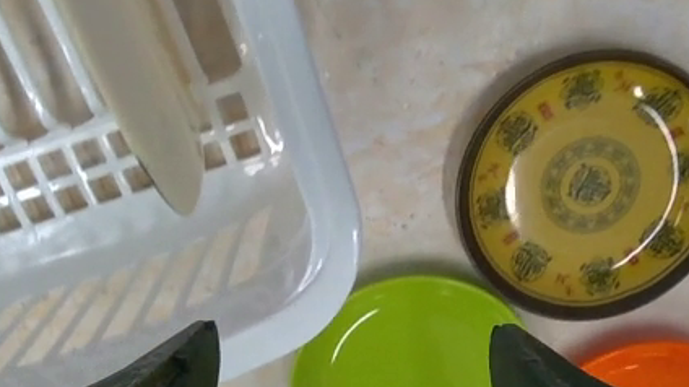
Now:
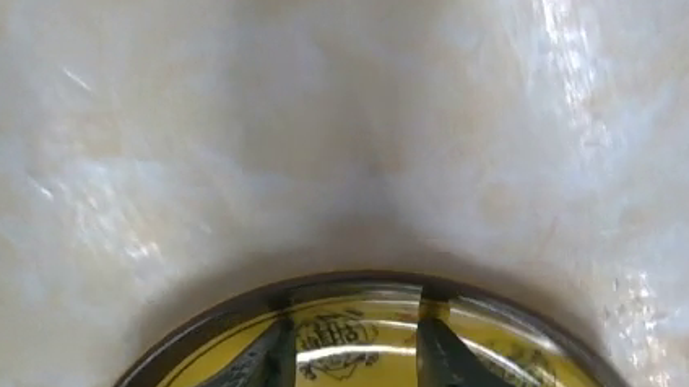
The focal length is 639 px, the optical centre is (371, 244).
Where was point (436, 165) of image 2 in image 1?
[666, 6]
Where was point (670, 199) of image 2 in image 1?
out of view
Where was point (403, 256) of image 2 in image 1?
[635, 44]
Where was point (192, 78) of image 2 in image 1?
out of view
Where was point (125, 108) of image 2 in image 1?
out of view
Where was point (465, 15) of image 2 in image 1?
out of view
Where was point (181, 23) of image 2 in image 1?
out of view
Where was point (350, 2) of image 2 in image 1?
out of view
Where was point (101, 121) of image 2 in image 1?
out of view
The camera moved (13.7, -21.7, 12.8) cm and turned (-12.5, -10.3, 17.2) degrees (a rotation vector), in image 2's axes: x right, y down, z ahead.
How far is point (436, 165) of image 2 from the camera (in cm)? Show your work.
Match in image 1: (666, 6)
Lens distortion: small
Without the rotation = (666, 6) rotated by (12.5, 10.3, -17.2) degrees = (741, -327)
Parallax in y = -327 − 165 = -492 px
Pixels from centre = -327 − 244 = -571 px
Depth = (focal length × move down − pixels from centre × move ahead) ÷ parallax = (639 × (-21.7) − (-571) × 12.8) ÷ (-492) = (-13866.3 − (-7308.8)) ÷ (-492) = -6557.5 ÷ (-492) = 13.3 cm
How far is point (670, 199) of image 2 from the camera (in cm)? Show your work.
Match in image 1: out of view, so can't triangulate
Depth ≈ 13.4 cm
